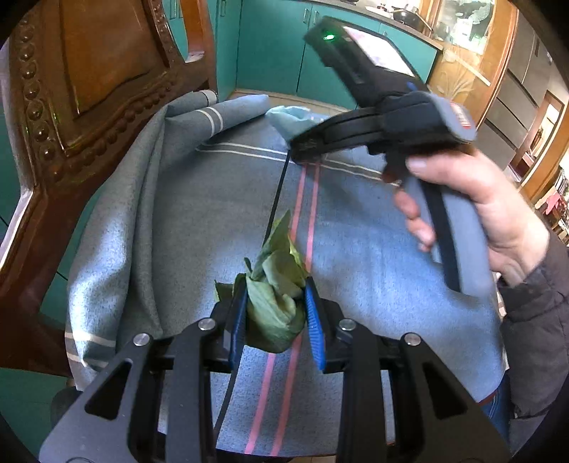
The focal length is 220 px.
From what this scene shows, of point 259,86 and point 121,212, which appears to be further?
point 259,86

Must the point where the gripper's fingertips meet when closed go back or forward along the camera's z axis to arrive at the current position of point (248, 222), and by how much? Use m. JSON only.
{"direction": "forward", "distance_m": 0.050}

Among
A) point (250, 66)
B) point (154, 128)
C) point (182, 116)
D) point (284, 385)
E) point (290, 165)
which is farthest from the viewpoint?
point (250, 66)

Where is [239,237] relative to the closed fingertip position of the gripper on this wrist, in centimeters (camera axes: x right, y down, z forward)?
(-2.8, -2.8, 4.0)

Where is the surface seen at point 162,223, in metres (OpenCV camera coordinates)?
(-0.096, -0.005, 0.169)

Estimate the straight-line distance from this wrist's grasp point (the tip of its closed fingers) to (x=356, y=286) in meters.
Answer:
0.067

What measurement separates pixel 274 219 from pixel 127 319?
135mm

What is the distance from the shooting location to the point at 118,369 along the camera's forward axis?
44 mm

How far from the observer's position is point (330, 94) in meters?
1.243

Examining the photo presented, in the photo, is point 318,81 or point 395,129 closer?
point 395,129

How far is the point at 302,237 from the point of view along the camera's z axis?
176 mm

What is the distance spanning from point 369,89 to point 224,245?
0.146 m

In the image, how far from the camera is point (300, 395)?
0.345ft

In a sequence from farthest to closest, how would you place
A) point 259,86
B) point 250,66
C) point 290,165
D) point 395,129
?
point 259,86
point 250,66
point 290,165
point 395,129

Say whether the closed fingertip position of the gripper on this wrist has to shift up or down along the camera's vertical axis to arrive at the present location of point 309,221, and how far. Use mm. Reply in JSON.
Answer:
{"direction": "up", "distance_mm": 42}

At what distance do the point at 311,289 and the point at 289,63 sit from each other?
4.869 feet

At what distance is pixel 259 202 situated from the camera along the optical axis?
194 mm

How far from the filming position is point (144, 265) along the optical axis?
11.4 centimetres

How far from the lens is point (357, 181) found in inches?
8.85

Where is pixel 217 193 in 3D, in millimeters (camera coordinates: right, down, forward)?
(-54, -33, 196)

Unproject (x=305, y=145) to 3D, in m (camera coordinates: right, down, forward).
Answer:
(0.020, -0.056, 0.138)

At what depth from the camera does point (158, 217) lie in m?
0.173

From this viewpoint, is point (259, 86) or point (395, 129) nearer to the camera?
point (395, 129)

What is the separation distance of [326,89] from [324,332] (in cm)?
153.9

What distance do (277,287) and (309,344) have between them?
63mm

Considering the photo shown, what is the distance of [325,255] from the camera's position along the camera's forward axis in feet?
0.552

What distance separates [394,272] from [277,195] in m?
0.126
